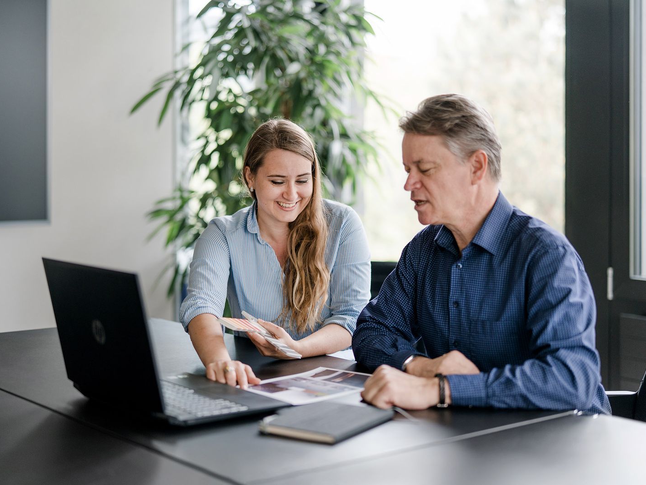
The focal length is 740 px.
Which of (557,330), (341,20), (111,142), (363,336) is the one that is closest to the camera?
(557,330)

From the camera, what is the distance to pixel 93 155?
4.18m

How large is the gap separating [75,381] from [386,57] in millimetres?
2888

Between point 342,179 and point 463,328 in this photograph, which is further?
point 342,179

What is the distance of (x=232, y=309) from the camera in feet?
7.71

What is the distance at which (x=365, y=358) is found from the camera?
178cm

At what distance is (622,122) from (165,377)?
2.02 meters

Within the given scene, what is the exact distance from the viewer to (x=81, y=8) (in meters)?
4.08

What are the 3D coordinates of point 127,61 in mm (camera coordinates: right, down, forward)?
(-1124, -1039, 4272)

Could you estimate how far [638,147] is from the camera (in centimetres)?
276

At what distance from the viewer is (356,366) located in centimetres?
179

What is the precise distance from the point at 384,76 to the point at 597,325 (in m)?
1.81

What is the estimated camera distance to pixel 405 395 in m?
1.38

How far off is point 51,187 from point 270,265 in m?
2.23

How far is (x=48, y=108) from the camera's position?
392cm

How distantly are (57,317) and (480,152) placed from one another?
3.17 feet

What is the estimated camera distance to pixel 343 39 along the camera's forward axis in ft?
12.8

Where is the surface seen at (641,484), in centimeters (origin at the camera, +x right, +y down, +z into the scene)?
(45, 34, 104)

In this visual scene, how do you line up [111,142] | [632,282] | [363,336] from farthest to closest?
[111,142]
[632,282]
[363,336]

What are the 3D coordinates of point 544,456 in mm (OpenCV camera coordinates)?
(342, 330, 1141)

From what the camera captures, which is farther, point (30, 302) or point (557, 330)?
point (30, 302)

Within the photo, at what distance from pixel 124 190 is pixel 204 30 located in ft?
3.55

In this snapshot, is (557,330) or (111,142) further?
(111,142)
